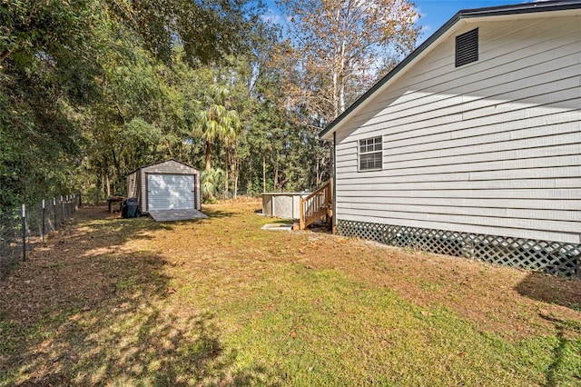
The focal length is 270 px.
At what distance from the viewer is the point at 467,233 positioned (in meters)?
5.48

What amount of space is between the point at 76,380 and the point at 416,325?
10.3 ft

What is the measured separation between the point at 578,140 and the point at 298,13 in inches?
511

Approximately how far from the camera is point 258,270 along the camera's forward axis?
4.90 metres

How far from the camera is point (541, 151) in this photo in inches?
178

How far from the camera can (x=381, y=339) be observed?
2699 millimetres

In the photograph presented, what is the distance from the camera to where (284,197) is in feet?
41.4

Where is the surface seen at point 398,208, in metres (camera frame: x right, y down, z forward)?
(2.62, 0.37, 6.68)

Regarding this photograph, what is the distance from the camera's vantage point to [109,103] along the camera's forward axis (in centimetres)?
1228

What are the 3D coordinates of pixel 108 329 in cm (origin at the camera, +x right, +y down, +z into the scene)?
(-194, 145, 293)

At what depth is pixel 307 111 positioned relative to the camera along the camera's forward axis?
1731 cm

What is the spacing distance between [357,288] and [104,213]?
51.6 ft

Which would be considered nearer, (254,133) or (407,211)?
(407,211)

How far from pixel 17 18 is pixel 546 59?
8229mm

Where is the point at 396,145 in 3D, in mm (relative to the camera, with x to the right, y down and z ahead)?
(2589, -1167, 6707)

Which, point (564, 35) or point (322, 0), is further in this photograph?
point (322, 0)

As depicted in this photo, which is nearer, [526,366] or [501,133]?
[526,366]

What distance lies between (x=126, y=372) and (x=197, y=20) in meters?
7.58

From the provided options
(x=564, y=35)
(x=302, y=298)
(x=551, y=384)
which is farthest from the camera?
(x=564, y=35)

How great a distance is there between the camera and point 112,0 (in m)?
5.58

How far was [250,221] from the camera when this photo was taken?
11.6 meters

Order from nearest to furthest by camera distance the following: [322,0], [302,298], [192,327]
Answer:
1. [192,327]
2. [302,298]
3. [322,0]

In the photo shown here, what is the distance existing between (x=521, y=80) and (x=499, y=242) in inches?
112
